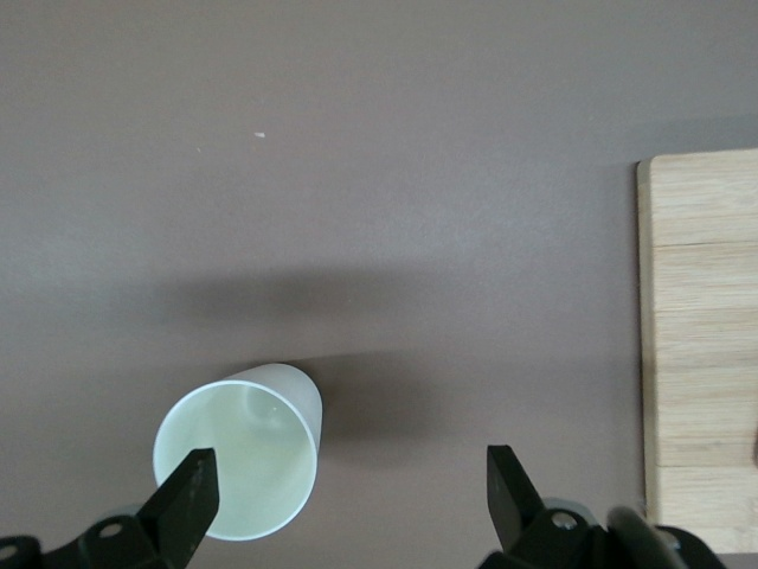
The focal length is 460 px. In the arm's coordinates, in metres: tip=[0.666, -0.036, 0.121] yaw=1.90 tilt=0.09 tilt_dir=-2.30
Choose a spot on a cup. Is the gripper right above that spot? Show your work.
Cup: at (258, 415)
Going straight down, the gripper lands at: (370, 374)
Gap right in the picture ~ -0.071 m
Gap up in the picture ~ -0.025 m
Picture right, in the arm's axes = (cos(yaw), sin(yaw)) = (cos(1.90), sin(1.90)) = (-0.323, 0.946)
Picture up, in the arm's axes = (-sin(yaw), cos(yaw)) = (-0.946, -0.323)
Move = gap right * picture right + gap up * picture up = -0.071 * (-0.323, 0.946) + (-0.025) * (-0.946, -0.323) = (0.047, -0.059) m
Target = tip + move = (0.666, -0.036) + (0.047, -0.059) = (0.713, -0.095) m
Distance to move = sqrt(0.047**2 + (-0.059)**2) = 0.075 m
Lined up (within 0.02 m)? 0.075 >= 0.02, so no
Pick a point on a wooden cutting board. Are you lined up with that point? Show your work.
Wooden cutting board: at (699, 198)
Going straight down, the gripper lands at: (370, 374)
Gap right in the picture ~ 0.192 m
Gap up in the picture ~ 0.102 m
Picture right, in the arm's axes = (cos(yaw), sin(yaw)) = (cos(1.90), sin(1.90)) = (-0.323, 0.946)
Picture up, in the arm's axes = (-sin(yaw), cos(yaw)) = (-0.946, -0.323)
Move = gap right * picture right + gap up * picture up = 0.192 * (-0.323, 0.946) + 0.102 * (-0.946, -0.323) = (-0.159, 0.149) m
Target = tip + move = (0.666, -0.036) + (-0.159, 0.149) = (0.507, 0.113) m
Distance to move = sqrt((-0.159)**2 + 0.149**2) = 0.218 m
Lined up (within 0.02 m)? 0.218 >= 0.02, so no
